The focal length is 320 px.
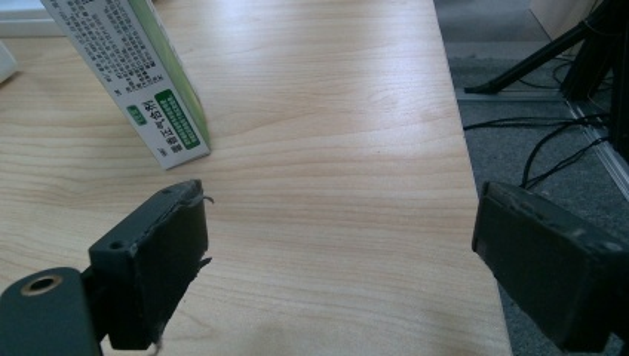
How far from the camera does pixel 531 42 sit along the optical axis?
1.426m

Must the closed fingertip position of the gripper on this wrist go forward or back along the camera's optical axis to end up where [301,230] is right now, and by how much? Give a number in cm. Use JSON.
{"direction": "forward", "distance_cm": 3.1}

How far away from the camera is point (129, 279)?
6.1 cm

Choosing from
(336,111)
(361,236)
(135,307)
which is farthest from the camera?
(336,111)

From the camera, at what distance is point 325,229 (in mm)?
143

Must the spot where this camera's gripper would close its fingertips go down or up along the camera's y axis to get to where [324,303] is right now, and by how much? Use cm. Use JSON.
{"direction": "down", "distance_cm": 4.0}

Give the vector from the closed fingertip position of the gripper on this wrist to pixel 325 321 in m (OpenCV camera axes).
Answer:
(-0.005, 0.045, 0.003)

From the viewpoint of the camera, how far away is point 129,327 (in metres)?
0.064

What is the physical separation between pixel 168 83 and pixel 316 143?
8.1cm

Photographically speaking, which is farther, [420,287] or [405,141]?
[405,141]

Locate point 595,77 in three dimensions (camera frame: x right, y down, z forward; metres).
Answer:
(0.925, -0.328, 1.052)

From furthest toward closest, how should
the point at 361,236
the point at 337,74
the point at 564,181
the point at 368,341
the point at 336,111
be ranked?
the point at 564,181
the point at 337,74
the point at 336,111
the point at 361,236
the point at 368,341

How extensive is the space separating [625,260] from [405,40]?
0.238 metres

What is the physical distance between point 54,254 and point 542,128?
1.279 metres

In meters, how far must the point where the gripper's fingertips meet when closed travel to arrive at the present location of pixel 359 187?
0.047

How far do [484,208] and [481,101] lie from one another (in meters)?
1.277

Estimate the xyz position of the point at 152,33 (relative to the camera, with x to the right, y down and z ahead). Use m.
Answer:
(-0.071, -0.063, 0.140)

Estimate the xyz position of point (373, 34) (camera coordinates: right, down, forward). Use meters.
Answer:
(0.050, -0.121, 0.272)

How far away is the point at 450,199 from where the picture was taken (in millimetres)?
146

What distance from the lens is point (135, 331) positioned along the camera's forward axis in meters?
0.064

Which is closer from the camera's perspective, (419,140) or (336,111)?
(419,140)

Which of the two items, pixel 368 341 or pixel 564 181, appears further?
pixel 564 181

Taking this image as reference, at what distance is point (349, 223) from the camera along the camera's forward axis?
14.3cm

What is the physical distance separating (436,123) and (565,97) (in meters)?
1.283

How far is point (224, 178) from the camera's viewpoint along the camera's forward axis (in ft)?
0.562

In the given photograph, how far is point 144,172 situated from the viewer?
18.2cm

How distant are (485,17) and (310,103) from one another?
73.68 inches
